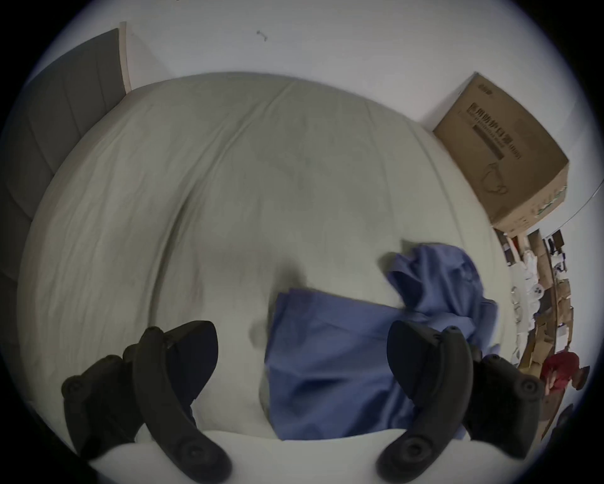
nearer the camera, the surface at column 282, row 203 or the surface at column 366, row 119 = The surface at column 282, row 203.
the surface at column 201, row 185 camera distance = 19 cm.
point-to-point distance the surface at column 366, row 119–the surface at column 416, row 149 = 18 cm.
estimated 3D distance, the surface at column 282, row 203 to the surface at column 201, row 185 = 10 cm.
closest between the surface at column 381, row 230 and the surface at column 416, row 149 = The surface at column 381, row 230.
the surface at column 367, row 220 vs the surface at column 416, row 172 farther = The surface at column 416, row 172.
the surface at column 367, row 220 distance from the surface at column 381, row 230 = 2 cm.
